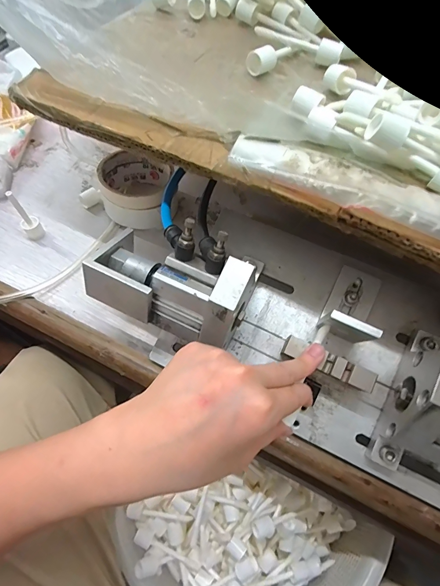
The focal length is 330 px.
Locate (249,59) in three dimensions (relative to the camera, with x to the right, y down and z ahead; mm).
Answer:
(25, -201, 286)

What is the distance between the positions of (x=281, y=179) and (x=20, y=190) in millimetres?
361

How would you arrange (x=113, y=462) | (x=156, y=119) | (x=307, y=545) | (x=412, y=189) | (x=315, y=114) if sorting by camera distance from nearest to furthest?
(x=113, y=462) < (x=412, y=189) < (x=315, y=114) < (x=156, y=119) < (x=307, y=545)

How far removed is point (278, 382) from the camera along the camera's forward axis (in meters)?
0.207

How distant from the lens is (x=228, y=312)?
0.236m

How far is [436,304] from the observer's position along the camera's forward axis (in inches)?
11.40

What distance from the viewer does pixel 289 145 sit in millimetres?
227

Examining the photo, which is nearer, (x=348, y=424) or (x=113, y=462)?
(x=113, y=462)

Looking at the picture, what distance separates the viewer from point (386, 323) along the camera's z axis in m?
0.284

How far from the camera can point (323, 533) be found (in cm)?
44.9

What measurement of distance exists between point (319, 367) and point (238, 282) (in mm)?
91

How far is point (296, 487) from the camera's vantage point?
0.427 m

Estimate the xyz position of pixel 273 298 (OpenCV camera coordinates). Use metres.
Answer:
(0.048, 0.005, 0.300)

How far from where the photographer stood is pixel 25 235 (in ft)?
1.246

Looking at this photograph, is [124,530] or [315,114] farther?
[124,530]

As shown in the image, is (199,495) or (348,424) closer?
(348,424)

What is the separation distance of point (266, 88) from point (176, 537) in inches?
19.29

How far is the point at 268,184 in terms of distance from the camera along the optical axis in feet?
0.740

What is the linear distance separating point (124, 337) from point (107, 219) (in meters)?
0.156

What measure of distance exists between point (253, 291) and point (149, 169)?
222 millimetres

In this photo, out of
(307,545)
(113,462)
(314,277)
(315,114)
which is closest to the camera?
(113,462)

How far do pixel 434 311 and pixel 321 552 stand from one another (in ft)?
1.226

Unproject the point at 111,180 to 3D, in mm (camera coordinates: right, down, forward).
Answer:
(-130, -135, 398)
